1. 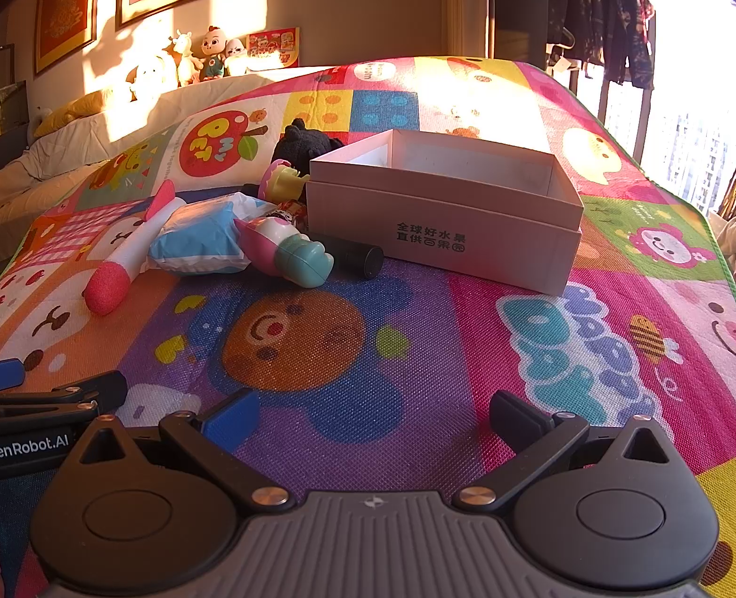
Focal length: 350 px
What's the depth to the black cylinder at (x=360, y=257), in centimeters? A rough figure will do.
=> Approximately 24 centimetres
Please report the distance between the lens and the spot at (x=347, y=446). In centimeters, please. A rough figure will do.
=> Approximately 14 centimetres
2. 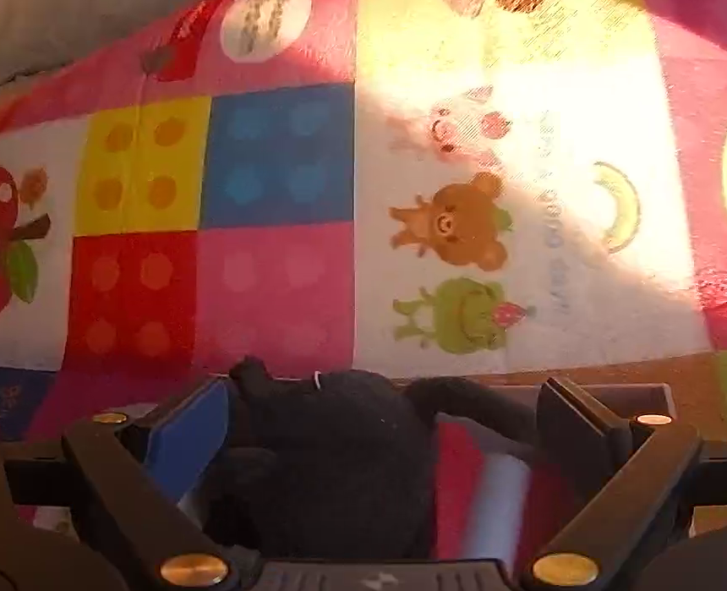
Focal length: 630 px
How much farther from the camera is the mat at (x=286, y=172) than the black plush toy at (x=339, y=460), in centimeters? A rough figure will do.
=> Approximately 16 centimetres
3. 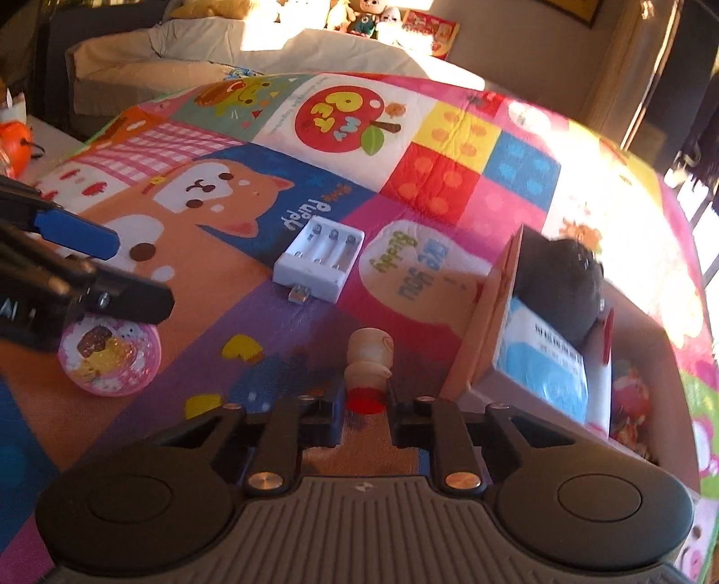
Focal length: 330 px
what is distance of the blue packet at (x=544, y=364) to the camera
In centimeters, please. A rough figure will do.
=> Approximately 18 centimetres
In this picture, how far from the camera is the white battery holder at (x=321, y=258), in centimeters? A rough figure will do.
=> Approximately 25 centimetres
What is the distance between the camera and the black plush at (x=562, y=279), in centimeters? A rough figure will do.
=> Approximately 22 centimetres
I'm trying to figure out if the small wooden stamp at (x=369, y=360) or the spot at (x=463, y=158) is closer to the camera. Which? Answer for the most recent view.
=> The small wooden stamp at (x=369, y=360)
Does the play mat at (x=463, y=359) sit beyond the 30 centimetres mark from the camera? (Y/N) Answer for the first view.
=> N
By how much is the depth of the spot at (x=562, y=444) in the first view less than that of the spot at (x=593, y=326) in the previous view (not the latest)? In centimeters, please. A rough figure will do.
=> 27 centimetres
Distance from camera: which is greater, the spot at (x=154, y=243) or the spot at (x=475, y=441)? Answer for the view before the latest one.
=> The spot at (x=154, y=243)
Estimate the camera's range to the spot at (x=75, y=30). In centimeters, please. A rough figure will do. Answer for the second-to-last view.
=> Approximately 125 centimetres
